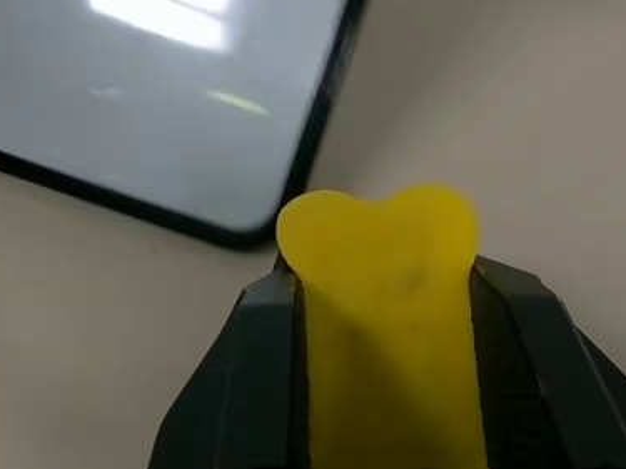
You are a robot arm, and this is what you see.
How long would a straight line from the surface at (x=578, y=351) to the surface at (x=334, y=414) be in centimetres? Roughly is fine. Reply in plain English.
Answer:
Straight-line distance, the surface at (x=578, y=351) to the surface at (x=334, y=414): 3 cm.
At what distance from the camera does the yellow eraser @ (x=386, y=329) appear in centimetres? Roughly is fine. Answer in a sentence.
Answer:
The distance from the camera to the yellow eraser @ (x=386, y=329) is 9 cm.
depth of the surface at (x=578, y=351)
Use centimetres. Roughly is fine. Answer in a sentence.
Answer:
Relative to the camera, the surface at (x=578, y=351) sits at a depth of 7 cm.
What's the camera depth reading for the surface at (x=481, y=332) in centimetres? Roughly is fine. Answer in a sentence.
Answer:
The estimated depth of the surface at (x=481, y=332) from the camera is 9 cm.
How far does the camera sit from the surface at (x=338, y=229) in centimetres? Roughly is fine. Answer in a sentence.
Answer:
As far as I can tell, the surface at (x=338, y=229) is 10 cm from the camera.
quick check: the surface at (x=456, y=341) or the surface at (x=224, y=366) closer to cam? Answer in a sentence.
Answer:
In this photo, of the surface at (x=456, y=341) and the surface at (x=224, y=366), the one closer to the camera is the surface at (x=224, y=366).
